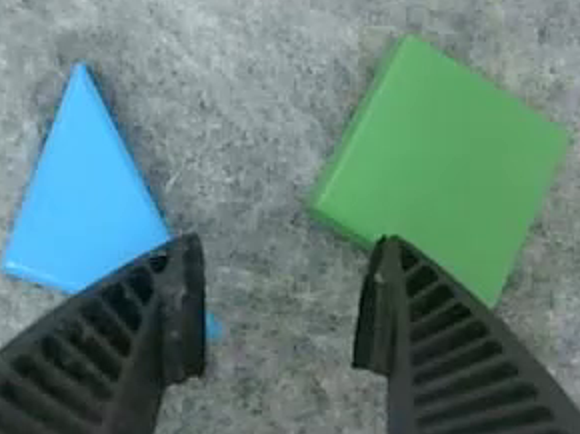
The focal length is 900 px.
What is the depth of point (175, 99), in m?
0.153
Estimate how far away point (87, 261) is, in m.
0.138
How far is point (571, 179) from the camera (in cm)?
17.0
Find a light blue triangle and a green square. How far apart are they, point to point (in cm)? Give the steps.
Light blue triangle: pixel (89, 205), depth ≈ 14.0 cm
Green square: pixel (445, 167), depth ≈ 15.3 cm
Difference across the image ≈ 5.8 cm
Depth difference = 15.3 - 14.0 = 1.3 cm
Total distance = sqrt(difference across the image^2 + depth difference^2) = sqrt(5.8^2 + 1.3^2) = 5.9 cm
